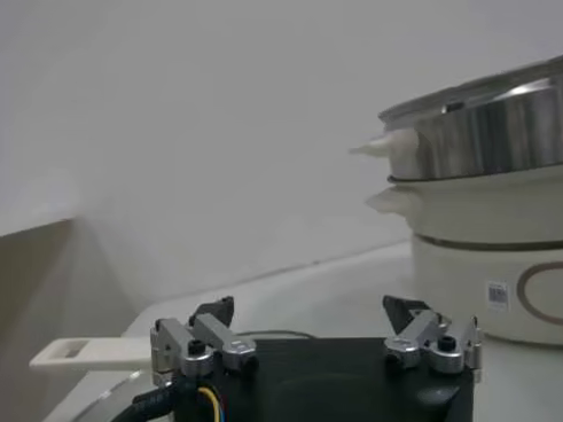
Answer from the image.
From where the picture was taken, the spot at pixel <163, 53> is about 673 mm away.
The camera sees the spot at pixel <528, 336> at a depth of 299 mm.
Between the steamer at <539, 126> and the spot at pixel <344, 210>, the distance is 454 mm.
